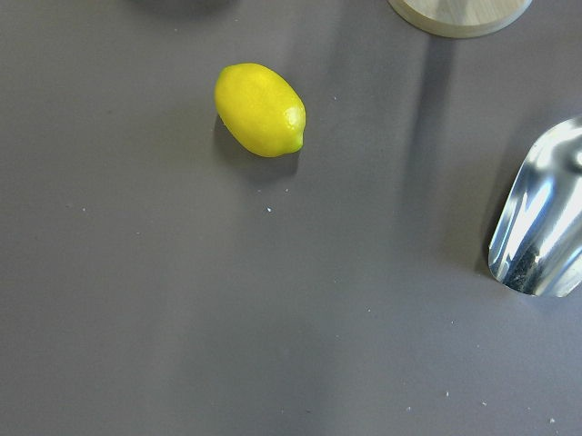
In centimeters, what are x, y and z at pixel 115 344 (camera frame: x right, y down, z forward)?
(-14.9, 10.9, 35.6)

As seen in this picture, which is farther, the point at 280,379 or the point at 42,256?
the point at 42,256

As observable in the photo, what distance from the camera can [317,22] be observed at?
1.316 feet

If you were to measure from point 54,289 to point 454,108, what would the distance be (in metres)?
0.389

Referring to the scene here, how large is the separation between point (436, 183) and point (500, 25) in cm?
16.2

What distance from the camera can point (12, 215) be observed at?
383mm

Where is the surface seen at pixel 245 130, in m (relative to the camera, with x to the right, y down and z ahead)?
(-0.037, -0.069, 0.336)

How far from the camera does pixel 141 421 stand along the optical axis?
34.4cm

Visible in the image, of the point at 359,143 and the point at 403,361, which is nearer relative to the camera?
the point at 403,361

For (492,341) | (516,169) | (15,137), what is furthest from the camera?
(15,137)

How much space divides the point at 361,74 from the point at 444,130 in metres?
0.091

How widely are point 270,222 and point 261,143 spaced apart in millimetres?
71

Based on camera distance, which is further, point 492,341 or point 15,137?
point 15,137

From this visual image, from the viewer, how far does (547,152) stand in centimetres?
33.0

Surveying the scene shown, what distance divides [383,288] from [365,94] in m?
0.176

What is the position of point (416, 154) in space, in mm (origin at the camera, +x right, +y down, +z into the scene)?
(110, -55, 371)

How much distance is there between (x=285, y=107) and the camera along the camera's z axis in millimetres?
330

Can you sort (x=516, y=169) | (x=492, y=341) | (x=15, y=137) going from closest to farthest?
(x=492, y=341), (x=516, y=169), (x=15, y=137)

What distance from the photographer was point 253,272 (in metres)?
0.361

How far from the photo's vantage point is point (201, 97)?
39.4 centimetres

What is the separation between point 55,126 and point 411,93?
33.3 centimetres

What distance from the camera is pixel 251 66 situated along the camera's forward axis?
0.340m

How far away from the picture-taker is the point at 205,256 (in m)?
0.365
